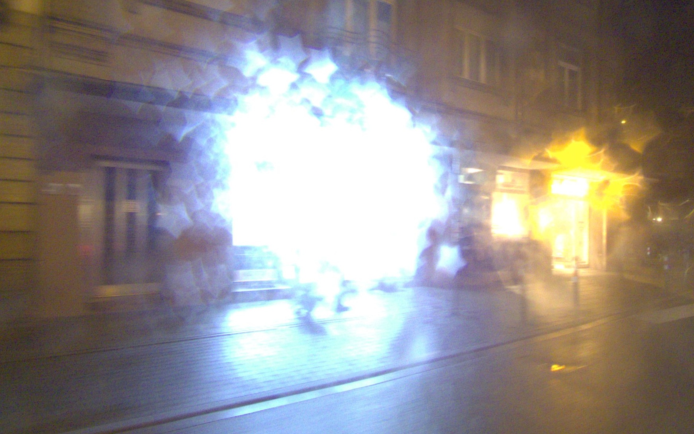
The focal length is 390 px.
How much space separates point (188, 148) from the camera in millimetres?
6825

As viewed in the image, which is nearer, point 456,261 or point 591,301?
point 456,261

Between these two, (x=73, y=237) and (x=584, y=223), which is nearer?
(x=73, y=237)

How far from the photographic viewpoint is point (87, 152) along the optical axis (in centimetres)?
624

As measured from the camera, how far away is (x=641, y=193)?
27154mm

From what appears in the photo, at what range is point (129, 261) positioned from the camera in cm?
677

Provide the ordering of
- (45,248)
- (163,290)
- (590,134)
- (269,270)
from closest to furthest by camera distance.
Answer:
(45,248), (163,290), (269,270), (590,134)

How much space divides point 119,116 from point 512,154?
821cm

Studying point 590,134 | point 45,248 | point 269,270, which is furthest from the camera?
point 590,134

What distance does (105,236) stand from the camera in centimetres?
661

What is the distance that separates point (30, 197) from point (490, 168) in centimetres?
962

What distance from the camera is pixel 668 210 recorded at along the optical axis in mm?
29796

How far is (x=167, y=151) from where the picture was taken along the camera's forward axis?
6673 mm

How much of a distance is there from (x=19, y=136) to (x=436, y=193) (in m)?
7.82

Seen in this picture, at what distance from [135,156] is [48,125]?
1.19 metres

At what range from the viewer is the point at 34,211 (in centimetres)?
590

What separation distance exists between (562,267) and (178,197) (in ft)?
22.3

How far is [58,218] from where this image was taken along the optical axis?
5957 millimetres

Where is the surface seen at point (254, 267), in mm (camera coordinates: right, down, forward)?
(-1928, 1007, 8190)

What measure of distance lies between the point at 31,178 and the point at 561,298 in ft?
28.5

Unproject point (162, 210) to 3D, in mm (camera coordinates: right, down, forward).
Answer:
(-3218, -108, 6952)

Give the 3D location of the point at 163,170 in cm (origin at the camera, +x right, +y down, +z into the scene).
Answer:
(-322, -78, 701)

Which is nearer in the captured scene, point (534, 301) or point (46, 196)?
point (46, 196)
